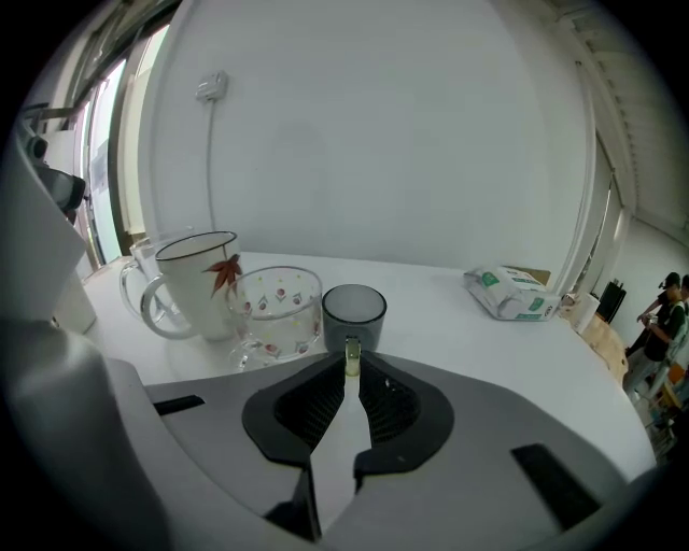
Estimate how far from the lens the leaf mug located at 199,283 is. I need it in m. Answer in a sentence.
From the look of it, the leaf mug located at 199,283 is 0.101 m from the camera.
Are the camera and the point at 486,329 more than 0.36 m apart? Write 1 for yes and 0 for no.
0
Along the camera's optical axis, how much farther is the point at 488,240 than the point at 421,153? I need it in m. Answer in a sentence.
The extra depth of the point at 488,240 over the point at 421,153 is 0.137 m.
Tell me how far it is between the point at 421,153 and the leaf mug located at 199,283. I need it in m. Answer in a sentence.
The distance separating the point at 421,153 and the leaf mug located at 199,283 is roughly 0.535 m.
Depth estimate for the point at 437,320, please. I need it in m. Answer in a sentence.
The point at 437,320 lies at roughly 0.195 m from the camera.
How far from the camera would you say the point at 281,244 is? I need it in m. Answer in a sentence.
The camera sees the point at 281,244 at a depth of 0.464 m.
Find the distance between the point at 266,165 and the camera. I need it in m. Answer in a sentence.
The point at 266,165 lies at roughly 0.359 m from the camera.
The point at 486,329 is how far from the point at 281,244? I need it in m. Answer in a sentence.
As the crow flies, the point at 281,244 to the point at 486,329 is 0.512 m.
